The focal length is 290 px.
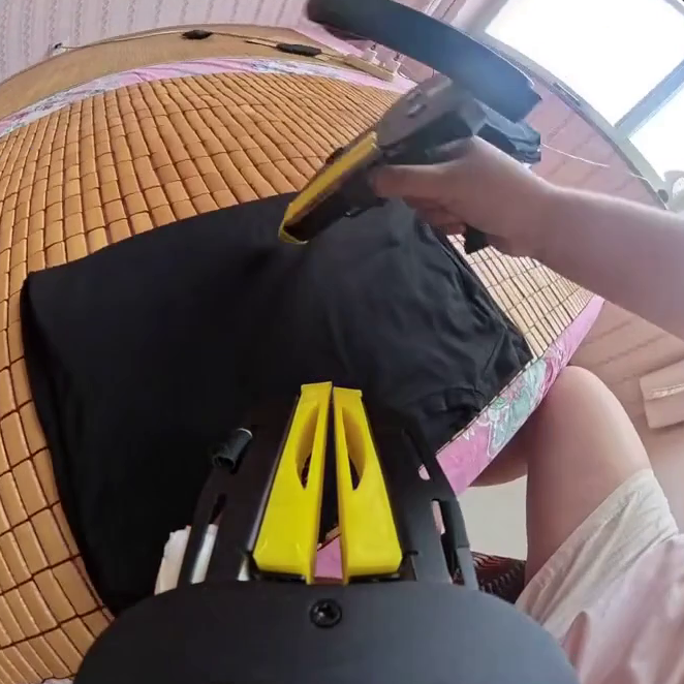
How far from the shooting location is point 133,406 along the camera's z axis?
0.563 feet

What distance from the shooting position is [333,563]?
0.541 ft

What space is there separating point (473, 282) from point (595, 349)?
1466mm

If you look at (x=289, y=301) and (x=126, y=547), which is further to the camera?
(x=289, y=301)

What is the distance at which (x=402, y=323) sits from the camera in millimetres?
279

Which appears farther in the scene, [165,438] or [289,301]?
[289,301]

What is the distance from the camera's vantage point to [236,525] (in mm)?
59

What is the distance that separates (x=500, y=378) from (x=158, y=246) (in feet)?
1.241

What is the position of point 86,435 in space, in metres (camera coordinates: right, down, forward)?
(-0.180, 0.058, 0.148)

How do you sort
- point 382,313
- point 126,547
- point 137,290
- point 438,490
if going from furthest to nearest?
point 382,313
point 137,290
point 126,547
point 438,490

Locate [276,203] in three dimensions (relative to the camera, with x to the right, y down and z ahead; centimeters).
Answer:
(-7.2, -15.7, 30.5)

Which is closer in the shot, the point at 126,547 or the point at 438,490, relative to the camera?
the point at 438,490

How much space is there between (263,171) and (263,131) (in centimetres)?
11.8

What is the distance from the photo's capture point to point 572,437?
0.309 m

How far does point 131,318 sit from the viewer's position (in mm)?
198

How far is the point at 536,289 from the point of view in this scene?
44.0cm

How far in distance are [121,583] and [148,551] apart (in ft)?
0.110

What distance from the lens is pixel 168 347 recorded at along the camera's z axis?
200mm

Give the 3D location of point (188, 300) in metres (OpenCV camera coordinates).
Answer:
(-0.126, -0.038, 0.222)

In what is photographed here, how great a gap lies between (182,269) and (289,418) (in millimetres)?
204

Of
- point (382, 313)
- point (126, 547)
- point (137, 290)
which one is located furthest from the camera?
point (382, 313)

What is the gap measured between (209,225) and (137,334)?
13.0 cm

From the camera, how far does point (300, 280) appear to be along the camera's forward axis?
0.263 metres
